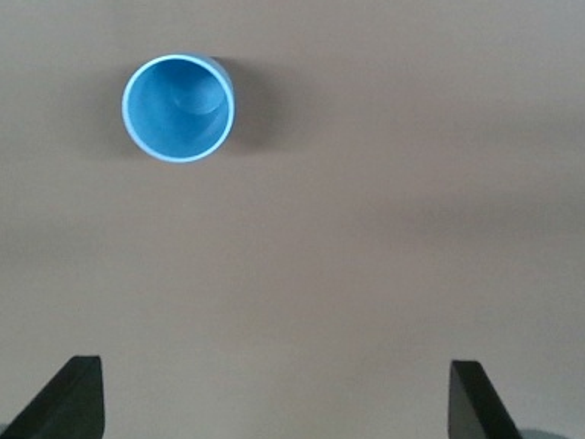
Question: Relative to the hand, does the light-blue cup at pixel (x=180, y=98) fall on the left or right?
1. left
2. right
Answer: 1. left

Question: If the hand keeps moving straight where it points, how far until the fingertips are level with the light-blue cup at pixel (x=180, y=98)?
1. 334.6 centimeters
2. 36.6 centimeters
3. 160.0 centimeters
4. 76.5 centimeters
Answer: 2. 36.6 centimeters

